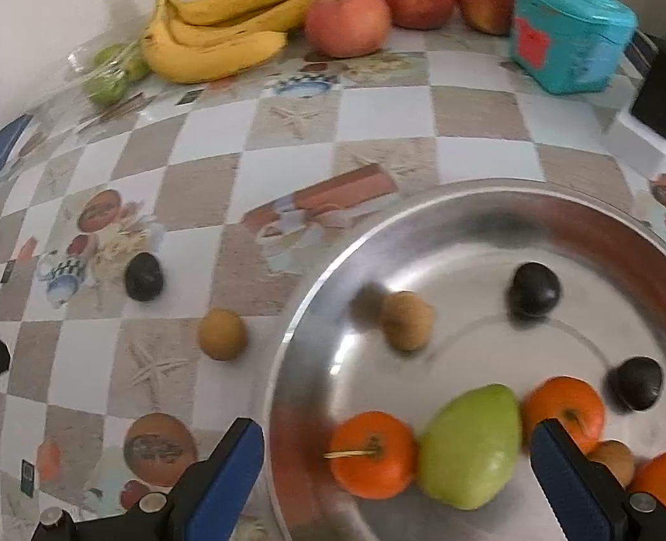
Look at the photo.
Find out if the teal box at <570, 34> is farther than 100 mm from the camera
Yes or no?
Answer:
yes
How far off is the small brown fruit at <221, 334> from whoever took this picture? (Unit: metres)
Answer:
About 0.183 m from the camera.
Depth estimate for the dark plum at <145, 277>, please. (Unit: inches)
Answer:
8.4 in from the camera.
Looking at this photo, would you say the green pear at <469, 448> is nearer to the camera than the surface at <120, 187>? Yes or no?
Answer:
yes
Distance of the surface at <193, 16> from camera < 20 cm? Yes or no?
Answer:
no
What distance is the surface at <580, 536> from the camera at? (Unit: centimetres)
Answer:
5.8 cm, roughly.
